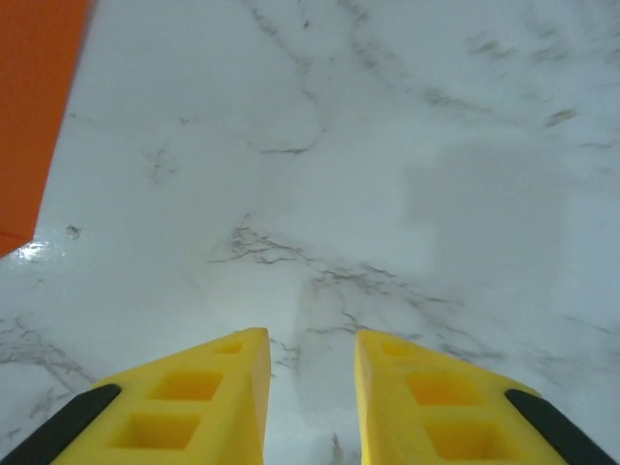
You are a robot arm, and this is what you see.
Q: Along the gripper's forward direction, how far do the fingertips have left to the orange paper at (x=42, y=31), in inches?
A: 3.1 in
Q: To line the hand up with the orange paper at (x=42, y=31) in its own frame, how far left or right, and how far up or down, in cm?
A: 9.5 cm left; 6.9 cm up
